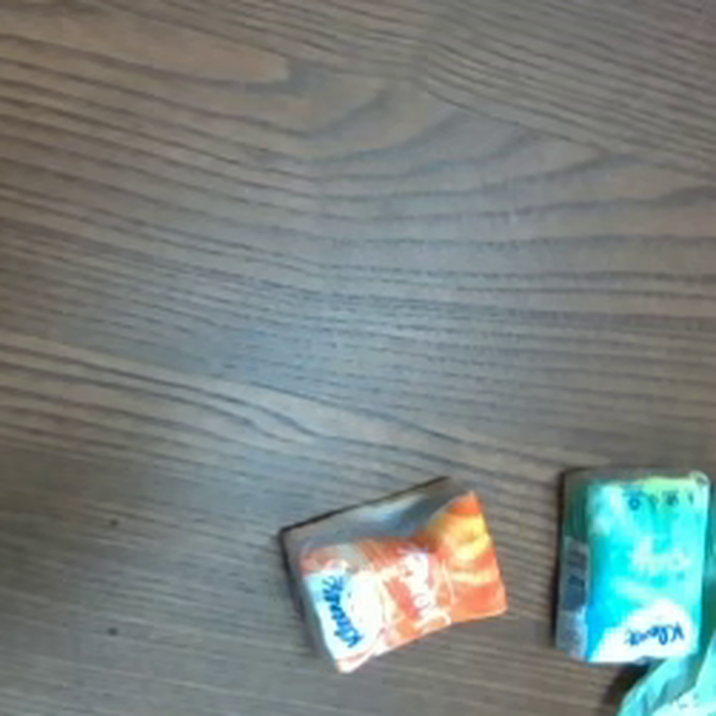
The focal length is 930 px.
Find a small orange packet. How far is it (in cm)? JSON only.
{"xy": [395, 560], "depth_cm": 34.0}
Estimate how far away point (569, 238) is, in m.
0.37
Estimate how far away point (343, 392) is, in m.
0.36
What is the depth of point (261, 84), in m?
0.34
